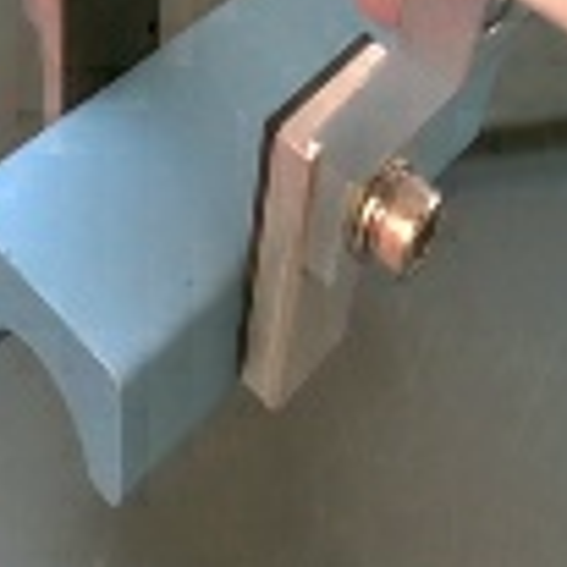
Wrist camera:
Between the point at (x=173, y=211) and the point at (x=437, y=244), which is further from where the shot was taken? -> the point at (x=437, y=244)
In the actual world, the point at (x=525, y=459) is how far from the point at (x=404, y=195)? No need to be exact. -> approximately 12 cm
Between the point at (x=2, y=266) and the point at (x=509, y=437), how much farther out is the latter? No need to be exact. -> approximately 10 cm
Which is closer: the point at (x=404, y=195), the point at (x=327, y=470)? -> the point at (x=404, y=195)
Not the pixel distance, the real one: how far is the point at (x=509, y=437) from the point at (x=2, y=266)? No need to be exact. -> approximately 14 cm
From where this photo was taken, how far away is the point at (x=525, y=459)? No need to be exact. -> approximately 21 cm
